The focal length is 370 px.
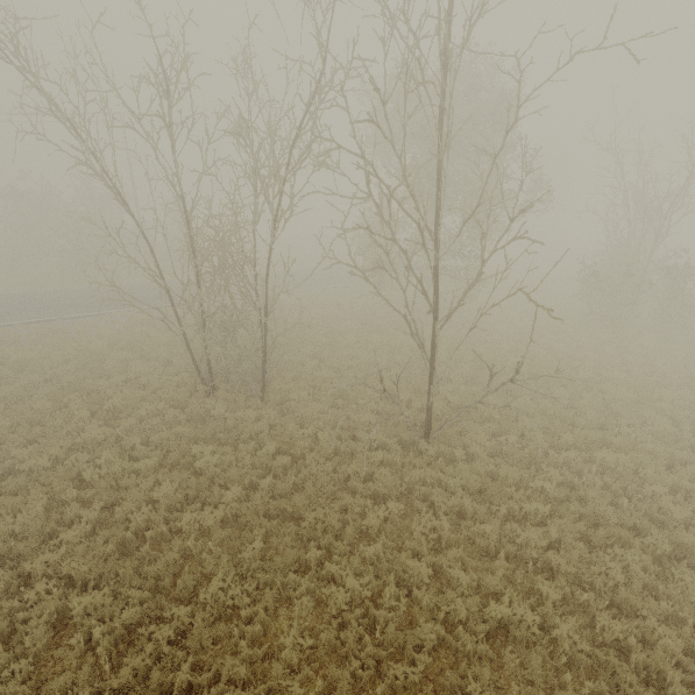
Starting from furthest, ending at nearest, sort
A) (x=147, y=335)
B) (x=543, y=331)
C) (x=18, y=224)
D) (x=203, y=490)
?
(x=18, y=224), (x=543, y=331), (x=147, y=335), (x=203, y=490)

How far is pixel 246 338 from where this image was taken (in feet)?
60.7

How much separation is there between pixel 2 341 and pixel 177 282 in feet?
39.1

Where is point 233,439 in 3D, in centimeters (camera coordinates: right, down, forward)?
(-330, 266, 1092)

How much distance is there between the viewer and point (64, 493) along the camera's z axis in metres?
8.95

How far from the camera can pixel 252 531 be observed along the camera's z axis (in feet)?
26.7

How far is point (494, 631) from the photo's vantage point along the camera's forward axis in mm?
6519

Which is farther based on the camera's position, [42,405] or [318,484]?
[42,405]

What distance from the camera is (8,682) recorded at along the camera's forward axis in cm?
546

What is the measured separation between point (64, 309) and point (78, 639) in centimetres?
2038

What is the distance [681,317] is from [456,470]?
1890 cm

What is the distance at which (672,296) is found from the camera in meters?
19.4

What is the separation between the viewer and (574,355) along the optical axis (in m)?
16.8

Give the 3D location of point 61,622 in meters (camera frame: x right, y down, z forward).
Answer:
(-4.96, 4.76, 6.63)

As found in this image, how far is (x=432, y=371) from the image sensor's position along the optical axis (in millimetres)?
9987

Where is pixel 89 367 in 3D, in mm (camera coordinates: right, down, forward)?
(-10240, 775, 14964)

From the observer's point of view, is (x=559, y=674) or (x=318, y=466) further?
(x=318, y=466)

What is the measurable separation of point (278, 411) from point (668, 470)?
36.6 ft

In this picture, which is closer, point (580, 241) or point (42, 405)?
point (42, 405)

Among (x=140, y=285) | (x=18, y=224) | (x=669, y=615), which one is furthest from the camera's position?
(x=18, y=224)
